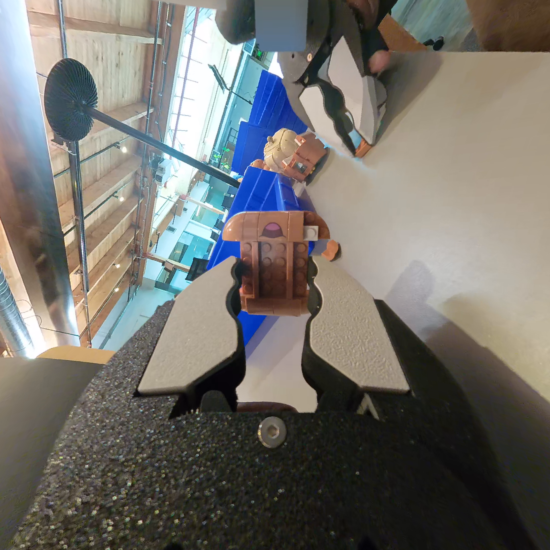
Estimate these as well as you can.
The distance from the camera to pixel 238,183 comes out to 62 inches.
Seen from the camera, pixel 183,467 lies at a depth of 2 inches.
Relative to the camera, the bin located at 261,190 sits at a depth of 17 inches.
The camera is separated from the brown lego assembly located at 275,259 by 5 inches.
Of pixel 11,8 and pixel 300,374, the one with the larger depth is pixel 11,8.
